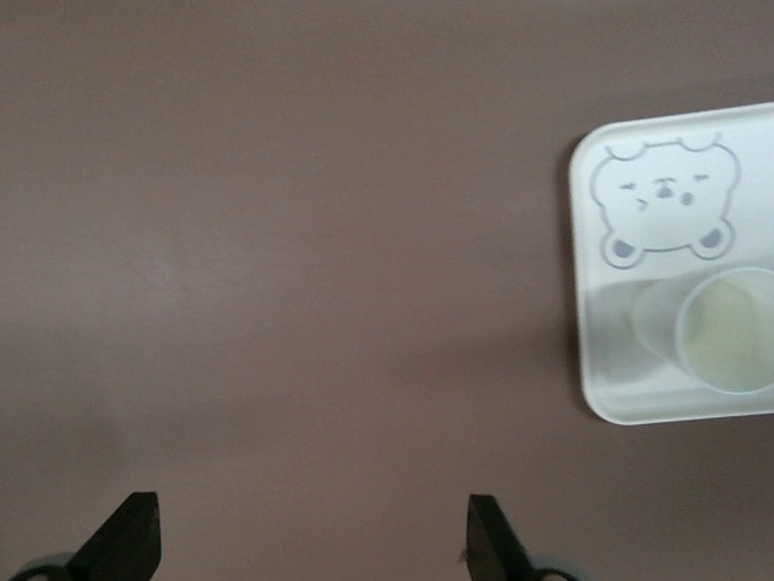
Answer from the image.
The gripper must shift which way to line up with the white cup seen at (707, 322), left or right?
right
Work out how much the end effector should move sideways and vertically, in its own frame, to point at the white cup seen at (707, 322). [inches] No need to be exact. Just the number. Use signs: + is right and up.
(11, 2)
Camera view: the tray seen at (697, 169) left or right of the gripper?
right
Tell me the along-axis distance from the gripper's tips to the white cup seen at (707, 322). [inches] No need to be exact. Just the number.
9
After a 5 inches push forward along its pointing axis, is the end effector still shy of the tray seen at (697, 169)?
yep
